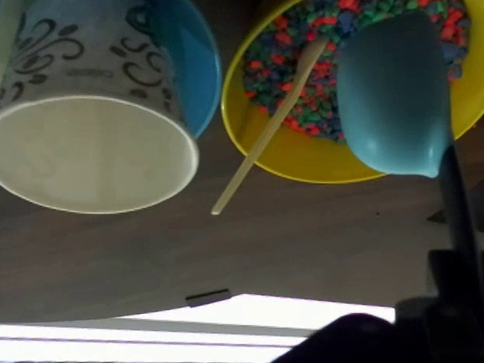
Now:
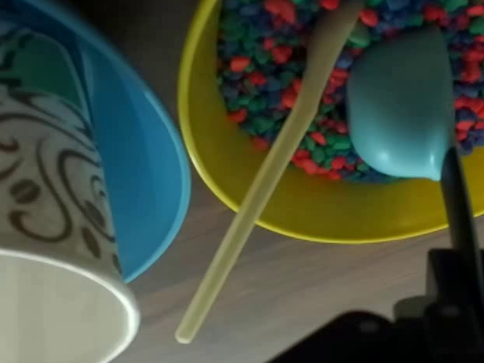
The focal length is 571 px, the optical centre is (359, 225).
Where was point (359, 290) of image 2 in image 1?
[276, 231]
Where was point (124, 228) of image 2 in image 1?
hidden
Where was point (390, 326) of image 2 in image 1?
on the gripper
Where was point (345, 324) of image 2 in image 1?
on the gripper
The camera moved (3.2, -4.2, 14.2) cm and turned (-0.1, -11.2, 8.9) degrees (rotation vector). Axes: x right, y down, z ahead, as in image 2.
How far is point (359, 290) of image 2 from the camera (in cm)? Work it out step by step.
In image 1: (276, 231)
Lens distortion: small
Corrected for the turn = (276, 231) rotated by (0.1, 11.2, -8.9) degrees = (390, 234)
Shift in y = 234 - 290 = -56 px
Pixels from centre = 234 - 225 = 9 px
Depth = (focal length × move down - pixels from centre × move ahead) / shift = (571 × (-4.2) - 9 × 14.2) / (-56) = (-2398.2 - 127.8) / (-56) = -2526 / (-56) = 45.1 cm
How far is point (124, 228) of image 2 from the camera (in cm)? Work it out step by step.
In image 1: hidden, so can't triangulate
Depth ≈ 23.4 cm
